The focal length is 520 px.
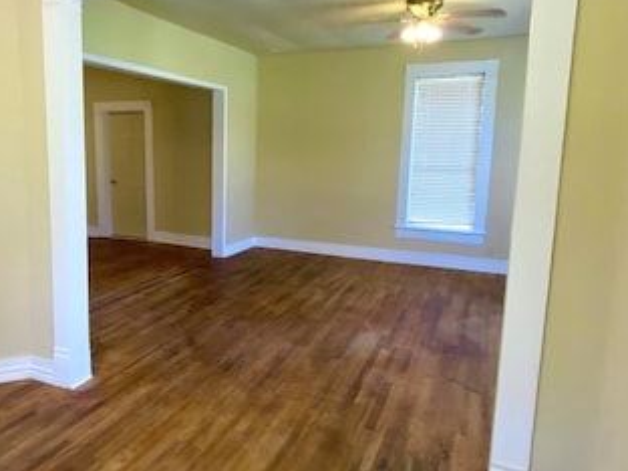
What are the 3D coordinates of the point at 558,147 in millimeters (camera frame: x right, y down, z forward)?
(811, -310, 1995)

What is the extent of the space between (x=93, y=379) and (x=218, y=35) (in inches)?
152

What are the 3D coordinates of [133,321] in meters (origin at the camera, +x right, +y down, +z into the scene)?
(-1.54, 0.71, 4.19)

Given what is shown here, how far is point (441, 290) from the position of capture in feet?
18.4

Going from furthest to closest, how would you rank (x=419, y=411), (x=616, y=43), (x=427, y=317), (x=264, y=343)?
1. (x=427, y=317)
2. (x=264, y=343)
3. (x=419, y=411)
4. (x=616, y=43)

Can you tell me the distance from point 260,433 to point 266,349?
1109 millimetres

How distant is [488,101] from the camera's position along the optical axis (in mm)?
6202

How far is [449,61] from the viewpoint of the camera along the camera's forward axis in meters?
6.23

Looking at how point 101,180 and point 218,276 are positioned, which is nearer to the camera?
point 218,276

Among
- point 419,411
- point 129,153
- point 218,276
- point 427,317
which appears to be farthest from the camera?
point 129,153

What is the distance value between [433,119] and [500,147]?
777mm

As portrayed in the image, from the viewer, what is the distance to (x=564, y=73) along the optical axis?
195 centimetres

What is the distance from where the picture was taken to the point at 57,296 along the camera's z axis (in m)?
2.90

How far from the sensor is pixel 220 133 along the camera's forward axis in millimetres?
6270

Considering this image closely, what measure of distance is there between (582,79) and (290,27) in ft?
12.1

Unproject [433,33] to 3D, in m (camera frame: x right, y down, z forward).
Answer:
(0.94, -1.71, 4.58)

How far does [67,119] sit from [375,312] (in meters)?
3.11

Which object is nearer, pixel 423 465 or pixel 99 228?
pixel 423 465

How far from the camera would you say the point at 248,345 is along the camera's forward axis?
3.88 meters

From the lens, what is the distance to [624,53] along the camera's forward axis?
190cm

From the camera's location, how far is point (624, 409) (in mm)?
1758

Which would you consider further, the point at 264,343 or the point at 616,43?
the point at 264,343

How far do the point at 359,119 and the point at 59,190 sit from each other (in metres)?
4.48
